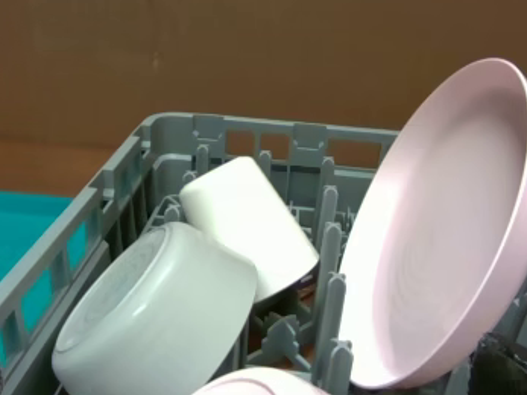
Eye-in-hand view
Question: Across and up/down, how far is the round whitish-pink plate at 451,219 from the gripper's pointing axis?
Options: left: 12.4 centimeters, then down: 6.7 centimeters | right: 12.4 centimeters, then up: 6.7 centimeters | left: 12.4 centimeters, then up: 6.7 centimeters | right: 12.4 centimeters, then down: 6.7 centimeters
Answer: right: 12.4 centimeters, then down: 6.7 centimeters

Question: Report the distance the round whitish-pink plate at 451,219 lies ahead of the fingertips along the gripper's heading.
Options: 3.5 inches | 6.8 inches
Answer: 6.8 inches

